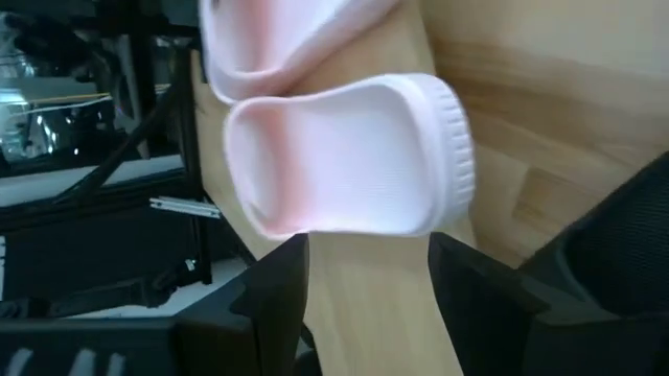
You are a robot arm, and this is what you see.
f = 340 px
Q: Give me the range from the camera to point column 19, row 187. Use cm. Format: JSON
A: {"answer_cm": 311.7}
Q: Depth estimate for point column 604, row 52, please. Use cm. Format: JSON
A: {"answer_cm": 14.4}
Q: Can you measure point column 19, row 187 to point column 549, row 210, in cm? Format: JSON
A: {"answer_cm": 426.5}
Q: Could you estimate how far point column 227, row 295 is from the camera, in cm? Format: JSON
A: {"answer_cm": 6.5}
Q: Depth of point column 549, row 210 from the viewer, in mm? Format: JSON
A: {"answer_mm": 175}
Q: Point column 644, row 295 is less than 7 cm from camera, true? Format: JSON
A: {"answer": false}
